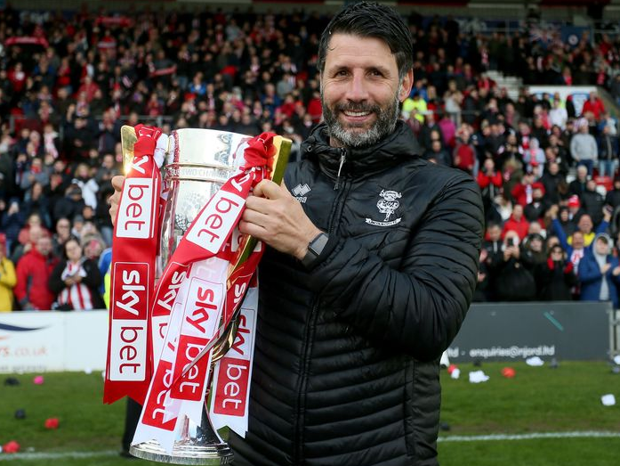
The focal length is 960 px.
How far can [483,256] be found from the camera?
44.4 ft

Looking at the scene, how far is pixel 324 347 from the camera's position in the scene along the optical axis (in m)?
2.30

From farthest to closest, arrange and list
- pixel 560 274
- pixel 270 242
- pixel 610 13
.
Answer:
pixel 610 13 > pixel 560 274 > pixel 270 242

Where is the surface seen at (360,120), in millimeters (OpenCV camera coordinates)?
(126, -278, 2373)

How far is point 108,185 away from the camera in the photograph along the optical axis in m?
15.0

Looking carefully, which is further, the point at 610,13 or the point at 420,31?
the point at 610,13

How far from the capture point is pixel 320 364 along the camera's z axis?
2.30m

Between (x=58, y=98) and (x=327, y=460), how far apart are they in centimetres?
1750

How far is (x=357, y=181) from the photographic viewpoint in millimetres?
2414

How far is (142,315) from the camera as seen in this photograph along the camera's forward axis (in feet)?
7.60

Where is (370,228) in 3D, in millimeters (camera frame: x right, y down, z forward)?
(148, -11, 2330)

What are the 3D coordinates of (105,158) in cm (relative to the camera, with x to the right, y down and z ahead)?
(-339, -124, 1583)

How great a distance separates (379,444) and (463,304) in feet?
1.27

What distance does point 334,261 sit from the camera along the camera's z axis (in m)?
2.14

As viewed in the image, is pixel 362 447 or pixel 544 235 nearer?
pixel 362 447

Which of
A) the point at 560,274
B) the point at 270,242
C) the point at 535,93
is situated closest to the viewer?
the point at 270,242

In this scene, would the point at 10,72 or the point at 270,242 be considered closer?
the point at 270,242

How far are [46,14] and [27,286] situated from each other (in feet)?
46.6

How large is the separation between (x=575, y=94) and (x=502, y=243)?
11123mm

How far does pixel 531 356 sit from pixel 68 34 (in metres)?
14.5

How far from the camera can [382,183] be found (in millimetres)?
2395

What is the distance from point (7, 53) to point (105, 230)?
8719 millimetres

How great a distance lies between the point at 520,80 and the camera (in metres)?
25.8
